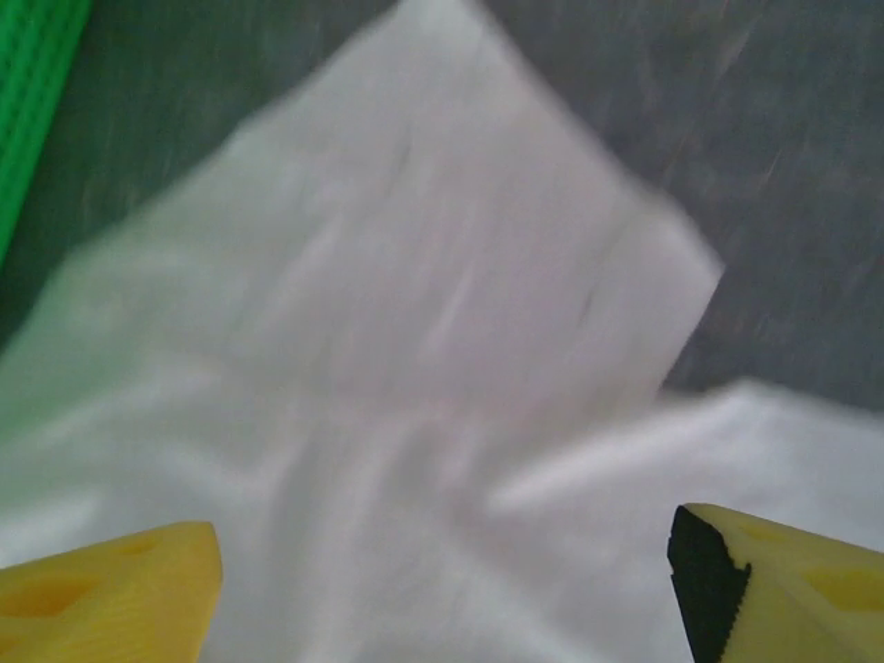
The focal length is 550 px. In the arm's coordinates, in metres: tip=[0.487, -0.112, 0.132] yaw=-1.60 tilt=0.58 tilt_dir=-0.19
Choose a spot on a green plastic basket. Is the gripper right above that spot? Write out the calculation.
Green plastic basket: pixel (35, 112)
Going straight down, the gripper lands at: (414, 459)
Gap right in the picture ≈ -0.140 m
Gap up in the picture ≈ 0.130 m
Picture right, in the arm's axes = (cos(yaw), sin(yaw)) = (cos(-1.60), sin(-1.60)) = (-0.029, -1.000)
Picture up, in the arm's axes = (-sin(yaw), cos(yaw)) = (1.000, -0.029)
Move = gap right × picture right + gap up × picture up = -0.140 × (-0.029, -1.000) + 0.130 × (1.000, -0.029) = (0.134, 0.136) m
Goal = tip + move = (0.487, -0.112) + (0.134, 0.136) = (0.621, 0.024) m
Distance to move = √(0.134² + 0.136²) = 0.191 m
Lined up (within 0.02 m)? 0.191 ≥ 0.02, so no
